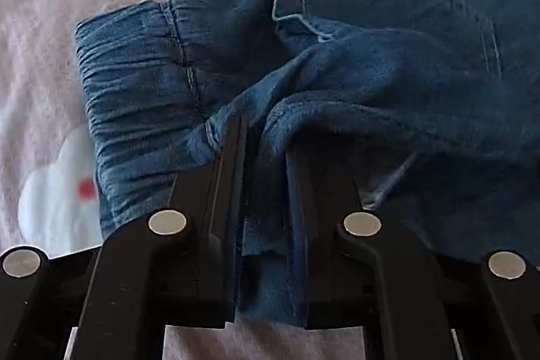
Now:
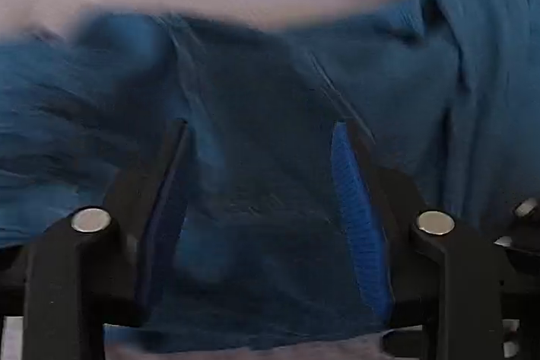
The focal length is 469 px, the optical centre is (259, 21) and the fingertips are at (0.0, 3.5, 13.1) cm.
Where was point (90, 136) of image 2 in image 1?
[216, 80]
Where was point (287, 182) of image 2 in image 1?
[431, 112]
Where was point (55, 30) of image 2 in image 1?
[156, 0]
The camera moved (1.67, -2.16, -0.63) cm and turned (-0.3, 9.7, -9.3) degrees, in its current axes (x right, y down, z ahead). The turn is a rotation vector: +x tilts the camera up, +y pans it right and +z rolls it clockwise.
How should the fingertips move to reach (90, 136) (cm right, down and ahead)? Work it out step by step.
Same point in image 1: (216, 80)
Lens distortion: too large to triangulate
Estimated depth ≈ 17.3 cm
Right of the camera ≈ -6.7 cm
Down from the camera ≈ 4.6 cm
Offset = (right, down, depth) - fingertips = (-6.7, 4.6, 17.3) - (0.0, 3.5, 13.1) = (-6.7, 1.1, 4.2) cm
Between the fingers? no
